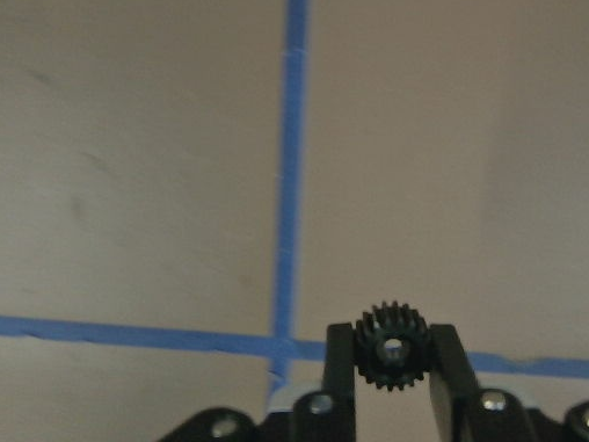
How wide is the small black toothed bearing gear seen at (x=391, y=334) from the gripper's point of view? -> 19 mm.
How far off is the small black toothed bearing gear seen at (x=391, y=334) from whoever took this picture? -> 142 mm.
